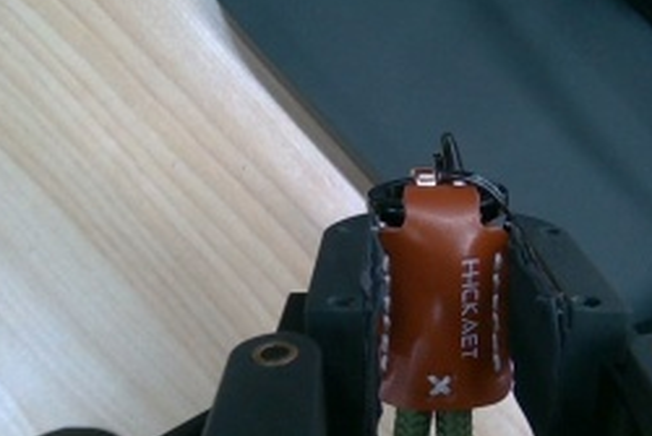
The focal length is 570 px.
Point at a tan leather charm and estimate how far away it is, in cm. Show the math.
Pixel: (444, 364)
Edge pixels: (444, 184), (444, 408)
Apparent size = 408 − 184 = 224 px
Physical size ≈ 3.8 cm
Distance = focal length × physical size ÷ apparent size = 570 × 3.8 ÷ 224 = 9.7 cm
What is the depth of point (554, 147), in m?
0.259
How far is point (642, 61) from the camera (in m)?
0.266
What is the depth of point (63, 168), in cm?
25.2
